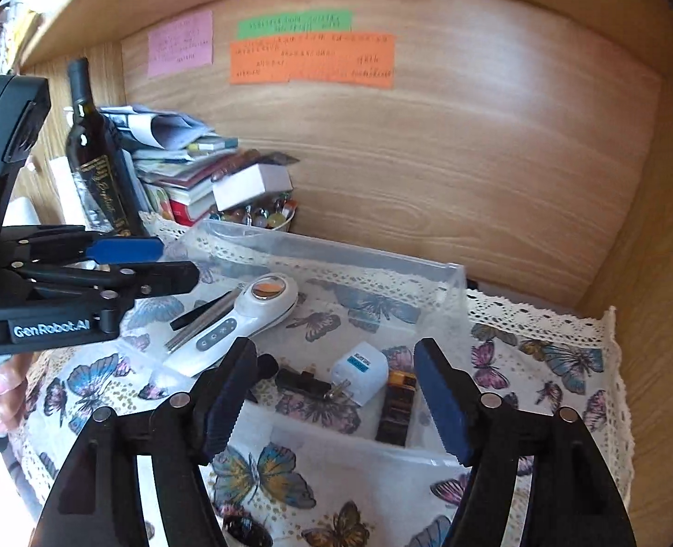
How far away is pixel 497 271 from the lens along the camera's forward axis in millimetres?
331

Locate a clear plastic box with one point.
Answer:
(341, 248)

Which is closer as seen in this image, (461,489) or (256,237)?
(461,489)

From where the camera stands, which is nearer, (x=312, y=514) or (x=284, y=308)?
(x=312, y=514)

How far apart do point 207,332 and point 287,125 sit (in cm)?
25.6

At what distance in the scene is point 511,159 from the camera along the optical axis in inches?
9.78

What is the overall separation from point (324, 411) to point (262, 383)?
55 mm

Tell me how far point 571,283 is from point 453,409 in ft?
1.176

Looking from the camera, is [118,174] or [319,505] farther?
[118,174]

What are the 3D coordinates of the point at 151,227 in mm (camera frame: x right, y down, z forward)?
(-246, -62, 320)

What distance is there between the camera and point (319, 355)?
242 millimetres

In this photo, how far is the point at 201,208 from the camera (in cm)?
32.3

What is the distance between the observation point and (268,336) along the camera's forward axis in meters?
0.254

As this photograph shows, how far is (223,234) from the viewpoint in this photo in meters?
0.300

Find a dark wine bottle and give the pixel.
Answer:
[94,151]

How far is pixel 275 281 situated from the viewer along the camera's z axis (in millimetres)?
257

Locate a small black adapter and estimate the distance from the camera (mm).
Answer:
[302, 381], 217 mm

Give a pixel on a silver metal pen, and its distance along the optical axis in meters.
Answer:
[201, 320], 0.246 meters

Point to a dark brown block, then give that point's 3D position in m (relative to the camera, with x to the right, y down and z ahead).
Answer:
(397, 411), at (0.046, 0.104, 0.194)

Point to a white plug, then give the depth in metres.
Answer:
(359, 372), 0.187 metres

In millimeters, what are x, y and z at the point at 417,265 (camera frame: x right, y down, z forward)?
(69, -7, 239)

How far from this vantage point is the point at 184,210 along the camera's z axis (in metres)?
0.308

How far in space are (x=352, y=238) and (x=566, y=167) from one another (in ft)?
0.951
